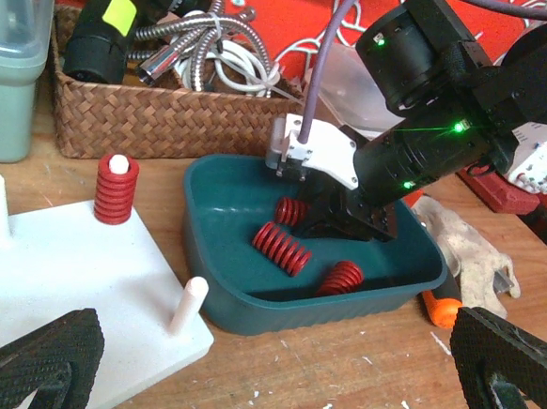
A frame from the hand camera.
Check whether the white peg board at <70, 278> sits less than 45 cm away from the jaw tips. Yes.
How far ahead of the fingertips, in the direction they point, is the tray at <295, 310>? Use cm. 12.7 cm.
Does the tray at <295, 310> lie left or right of the jaws? Right.
